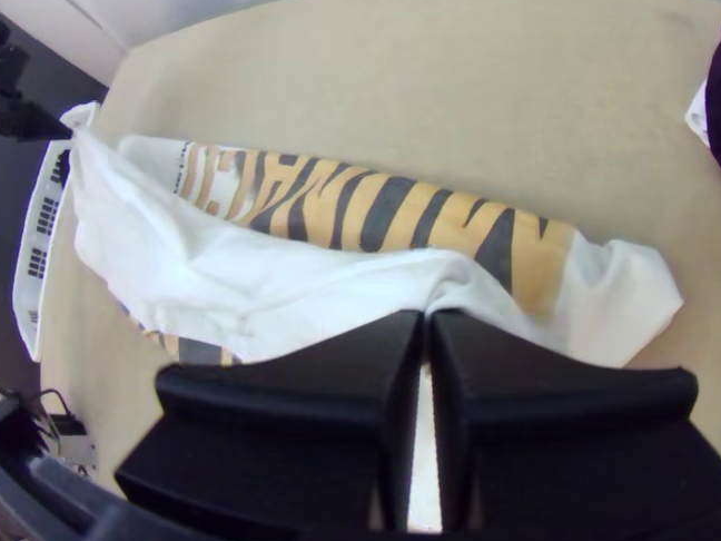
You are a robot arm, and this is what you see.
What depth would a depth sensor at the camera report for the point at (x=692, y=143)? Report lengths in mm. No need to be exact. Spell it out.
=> one hundred seventy-five millimetres
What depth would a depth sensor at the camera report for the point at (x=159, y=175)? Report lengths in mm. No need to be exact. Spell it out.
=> four hundred two millimetres
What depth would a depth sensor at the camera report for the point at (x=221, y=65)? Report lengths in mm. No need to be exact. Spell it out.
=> four hundred five millimetres
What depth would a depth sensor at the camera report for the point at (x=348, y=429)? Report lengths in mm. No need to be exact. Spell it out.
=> forty-four millimetres
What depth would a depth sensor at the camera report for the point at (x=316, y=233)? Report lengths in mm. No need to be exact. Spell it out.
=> two hundred thirty-seven millimetres
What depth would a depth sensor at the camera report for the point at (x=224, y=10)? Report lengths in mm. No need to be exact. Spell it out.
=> six hundred millimetres
